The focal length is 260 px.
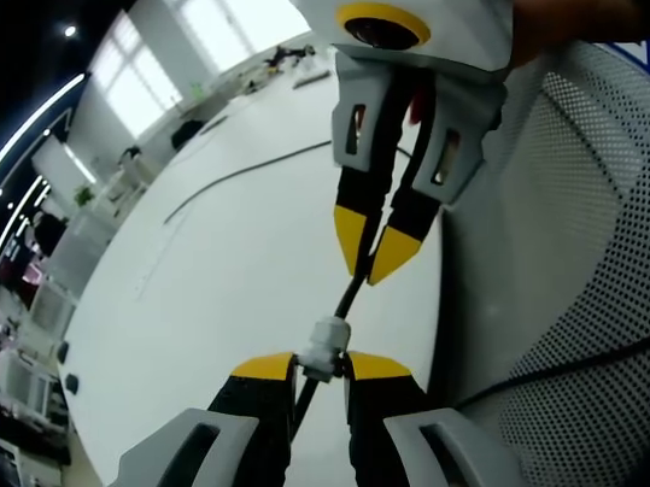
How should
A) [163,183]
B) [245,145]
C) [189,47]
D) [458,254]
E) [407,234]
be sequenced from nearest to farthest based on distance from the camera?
[407,234]
[458,254]
[245,145]
[163,183]
[189,47]

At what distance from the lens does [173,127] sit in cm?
141.1

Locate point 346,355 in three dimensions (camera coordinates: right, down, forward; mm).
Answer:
(10, 49, 104)

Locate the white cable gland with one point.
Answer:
[326,348]

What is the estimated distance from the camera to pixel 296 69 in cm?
117.4

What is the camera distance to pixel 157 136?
53.94 inches

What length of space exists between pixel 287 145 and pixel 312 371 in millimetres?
564

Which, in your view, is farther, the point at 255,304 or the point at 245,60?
the point at 245,60

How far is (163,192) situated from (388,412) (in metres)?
1.00

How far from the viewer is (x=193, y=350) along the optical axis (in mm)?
312

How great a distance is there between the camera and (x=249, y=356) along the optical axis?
0.28m

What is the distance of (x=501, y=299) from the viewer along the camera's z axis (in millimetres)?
204

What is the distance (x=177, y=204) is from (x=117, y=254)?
33.7 cm

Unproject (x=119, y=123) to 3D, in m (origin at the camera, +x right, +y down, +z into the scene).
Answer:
(-3.109, -1.812, 2.617)

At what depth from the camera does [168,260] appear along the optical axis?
1.591ft

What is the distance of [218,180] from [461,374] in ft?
2.16

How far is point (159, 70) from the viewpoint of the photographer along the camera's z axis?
1.99 metres
